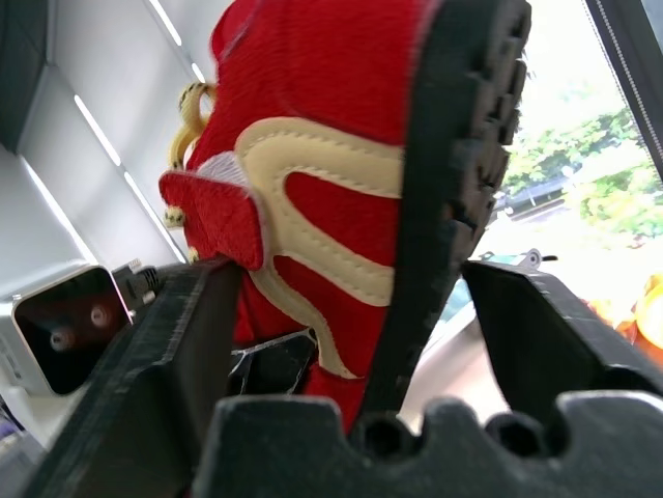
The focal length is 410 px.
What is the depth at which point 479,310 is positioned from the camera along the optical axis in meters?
0.096

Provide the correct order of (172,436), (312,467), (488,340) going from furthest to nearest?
(488,340) > (172,436) > (312,467)

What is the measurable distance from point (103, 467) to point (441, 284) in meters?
0.069

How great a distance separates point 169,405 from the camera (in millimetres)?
64

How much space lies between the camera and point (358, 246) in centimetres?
9.1

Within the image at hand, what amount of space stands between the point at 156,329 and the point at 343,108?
0.173 ft

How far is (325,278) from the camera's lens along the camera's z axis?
0.098 meters

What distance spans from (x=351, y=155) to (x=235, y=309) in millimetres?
43

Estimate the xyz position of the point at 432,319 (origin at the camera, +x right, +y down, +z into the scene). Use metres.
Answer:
(0.025, 0.016, 0.095)

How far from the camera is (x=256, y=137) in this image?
0.307 ft

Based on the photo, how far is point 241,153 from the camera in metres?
0.098

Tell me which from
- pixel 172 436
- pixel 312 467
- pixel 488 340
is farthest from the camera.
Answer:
pixel 488 340

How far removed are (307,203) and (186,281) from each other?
0.103 ft

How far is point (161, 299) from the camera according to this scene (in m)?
0.073

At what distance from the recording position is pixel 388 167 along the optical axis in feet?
0.263

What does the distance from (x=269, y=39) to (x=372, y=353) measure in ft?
0.249

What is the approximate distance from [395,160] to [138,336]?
55 millimetres

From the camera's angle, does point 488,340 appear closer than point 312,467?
No

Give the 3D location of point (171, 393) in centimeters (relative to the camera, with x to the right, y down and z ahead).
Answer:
(-2.4, 2.2, 6.4)

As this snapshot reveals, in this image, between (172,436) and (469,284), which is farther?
(469,284)

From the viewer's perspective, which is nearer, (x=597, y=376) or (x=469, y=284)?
(x=597, y=376)

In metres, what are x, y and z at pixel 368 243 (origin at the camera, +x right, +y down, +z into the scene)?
(0.009, -0.001, 0.089)

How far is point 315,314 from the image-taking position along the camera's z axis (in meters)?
0.107
